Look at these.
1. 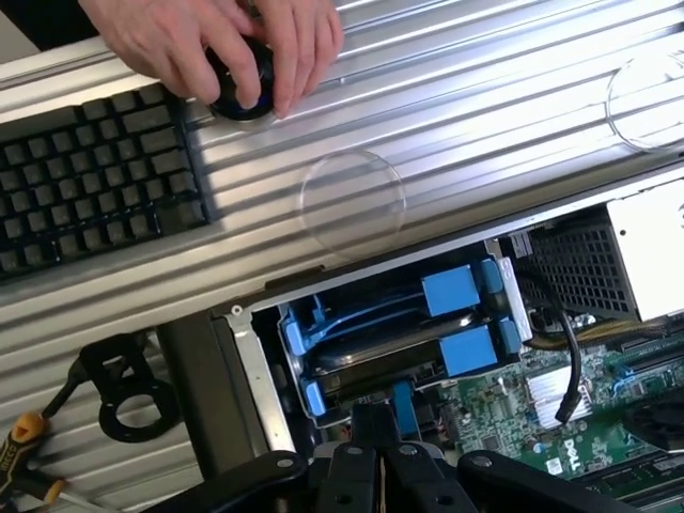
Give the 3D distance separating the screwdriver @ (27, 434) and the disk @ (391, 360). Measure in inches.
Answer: approximately 13.2 inches
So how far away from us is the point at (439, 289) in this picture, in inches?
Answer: approximately 8.4 inches
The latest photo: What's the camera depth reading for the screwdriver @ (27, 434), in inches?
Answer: approximately 13.8 inches
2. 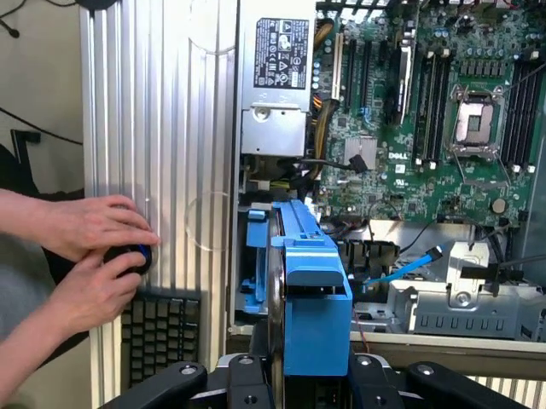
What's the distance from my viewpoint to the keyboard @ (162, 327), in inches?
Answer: approximately 20.3 inches
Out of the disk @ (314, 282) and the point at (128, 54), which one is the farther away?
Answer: the point at (128, 54)
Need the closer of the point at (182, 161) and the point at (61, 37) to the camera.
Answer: the point at (182, 161)
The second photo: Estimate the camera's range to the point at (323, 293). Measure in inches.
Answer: approximately 3.8 inches
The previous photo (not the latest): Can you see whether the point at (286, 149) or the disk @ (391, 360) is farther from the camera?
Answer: the point at (286, 149)
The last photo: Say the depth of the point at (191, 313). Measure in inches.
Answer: approximately 20.2 inches
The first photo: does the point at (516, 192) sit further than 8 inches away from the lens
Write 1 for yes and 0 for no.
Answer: 1
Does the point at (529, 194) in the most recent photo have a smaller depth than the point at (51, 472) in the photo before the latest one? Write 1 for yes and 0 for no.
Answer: 0
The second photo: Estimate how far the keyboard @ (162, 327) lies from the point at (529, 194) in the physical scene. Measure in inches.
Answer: approximately 22.8 inches
